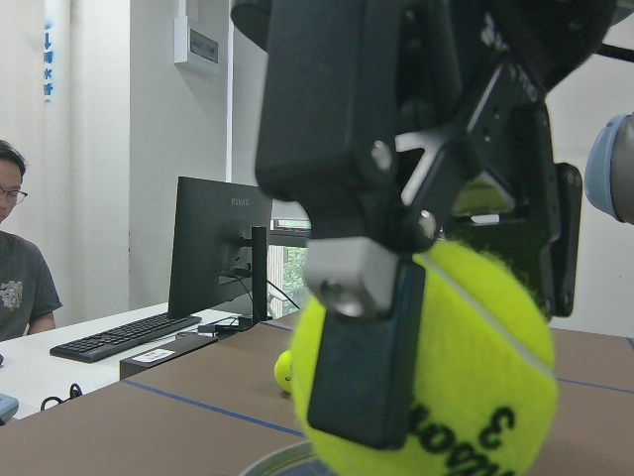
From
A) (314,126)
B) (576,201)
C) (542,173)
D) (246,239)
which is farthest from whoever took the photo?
(246,239)

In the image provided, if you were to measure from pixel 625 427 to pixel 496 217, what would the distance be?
0.661m

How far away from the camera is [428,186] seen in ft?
0.344

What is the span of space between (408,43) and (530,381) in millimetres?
90

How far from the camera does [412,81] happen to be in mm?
125

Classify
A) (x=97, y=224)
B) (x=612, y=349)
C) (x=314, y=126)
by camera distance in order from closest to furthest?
(x=314, y=126)
(x=612, y=349)
(x=97, y=224)

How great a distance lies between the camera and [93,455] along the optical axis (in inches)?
21.01

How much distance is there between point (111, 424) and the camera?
0.606 m

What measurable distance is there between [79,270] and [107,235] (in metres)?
0.281

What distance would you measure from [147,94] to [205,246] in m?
1.574

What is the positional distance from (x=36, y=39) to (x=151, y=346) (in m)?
1.866

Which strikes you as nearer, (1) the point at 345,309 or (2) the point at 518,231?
(1) the point at 345,309

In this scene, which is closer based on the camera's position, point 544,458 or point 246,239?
point 544,458

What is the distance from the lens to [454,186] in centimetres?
11.3

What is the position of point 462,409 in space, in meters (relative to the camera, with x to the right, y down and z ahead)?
(0.033, 0.038, 0.104)

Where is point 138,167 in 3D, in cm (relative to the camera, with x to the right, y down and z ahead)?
(-90.3, -36.8, 232.5)

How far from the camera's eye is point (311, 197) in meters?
0.097

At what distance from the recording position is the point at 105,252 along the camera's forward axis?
2369 mm

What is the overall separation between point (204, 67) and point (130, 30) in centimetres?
50.0

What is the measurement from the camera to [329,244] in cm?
9.9

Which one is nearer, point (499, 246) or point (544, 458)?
point (499, 246)

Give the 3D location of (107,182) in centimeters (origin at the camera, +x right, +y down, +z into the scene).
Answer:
(-106.2, -28.9, 233.2)

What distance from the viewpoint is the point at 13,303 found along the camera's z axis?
1.484 metres
